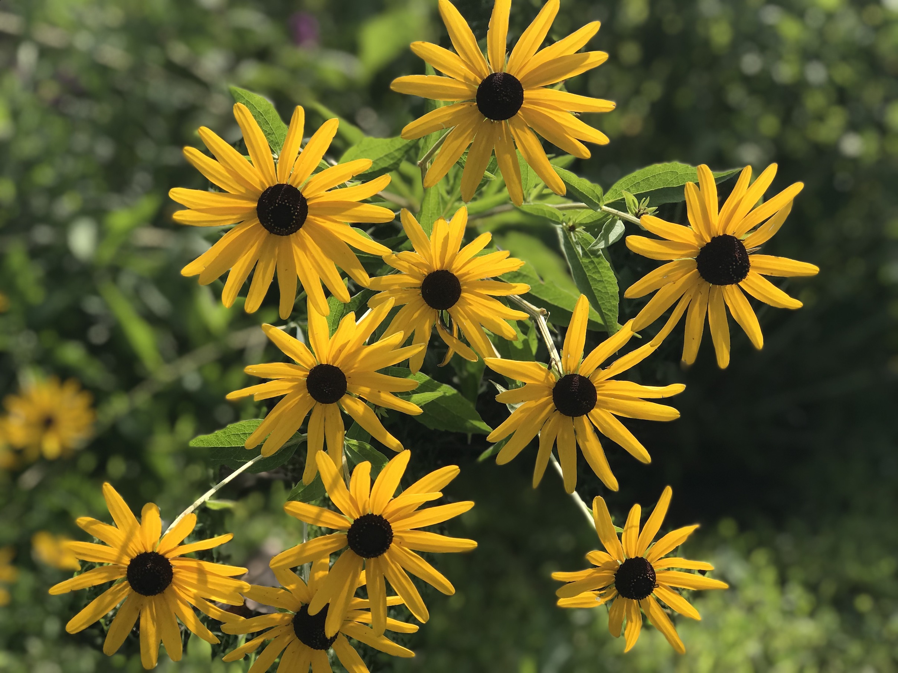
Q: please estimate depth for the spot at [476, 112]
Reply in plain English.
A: The depth is 0.259 m.
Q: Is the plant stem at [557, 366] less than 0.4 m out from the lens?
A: Yes
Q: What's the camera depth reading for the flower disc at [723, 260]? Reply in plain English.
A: The depth is 0.259 m.
